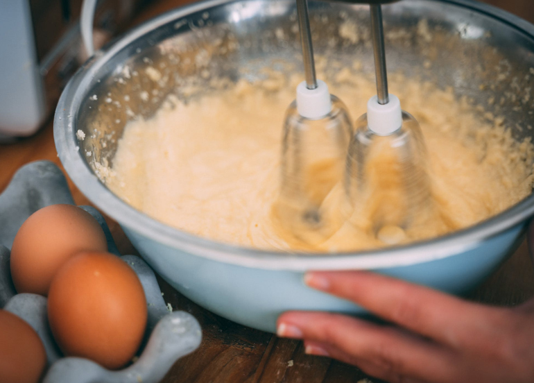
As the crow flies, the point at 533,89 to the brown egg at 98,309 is 280 mm.
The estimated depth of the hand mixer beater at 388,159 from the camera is 403 mm.
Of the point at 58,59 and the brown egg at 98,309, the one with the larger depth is the point at 58,59.
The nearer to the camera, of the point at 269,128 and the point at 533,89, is the point at 533,89.
